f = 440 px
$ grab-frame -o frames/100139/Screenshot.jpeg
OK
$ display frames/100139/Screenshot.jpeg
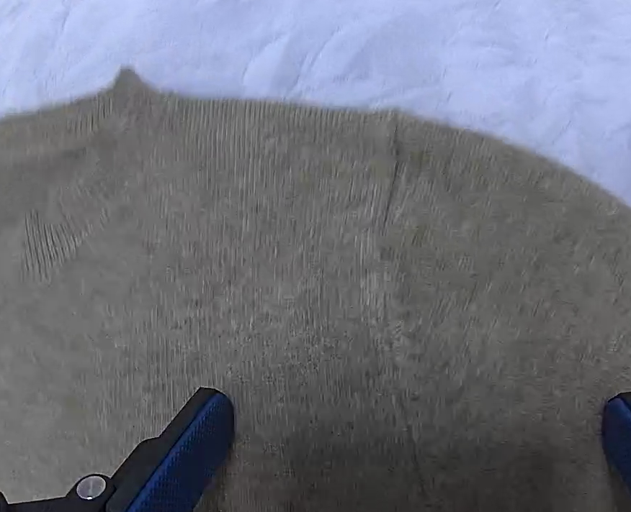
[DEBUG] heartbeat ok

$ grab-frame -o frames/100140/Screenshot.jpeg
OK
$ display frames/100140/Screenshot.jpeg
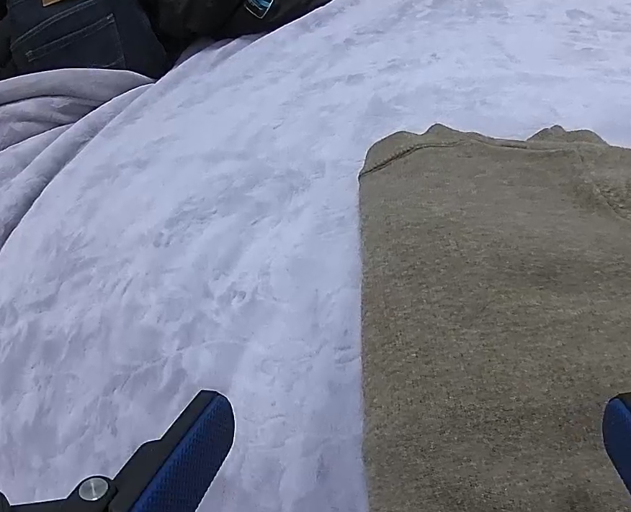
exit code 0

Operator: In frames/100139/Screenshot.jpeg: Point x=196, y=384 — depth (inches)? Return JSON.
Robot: {"answer_in": 4.2}
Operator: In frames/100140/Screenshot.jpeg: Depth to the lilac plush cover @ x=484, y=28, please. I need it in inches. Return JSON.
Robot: {"answer_in": 18.3}
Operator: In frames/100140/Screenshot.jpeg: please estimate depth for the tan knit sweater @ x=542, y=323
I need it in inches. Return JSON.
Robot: {"answer_in": 6.3}
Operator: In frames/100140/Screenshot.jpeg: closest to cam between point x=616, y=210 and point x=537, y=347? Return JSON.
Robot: {"answer": "point x=537, y=347"}
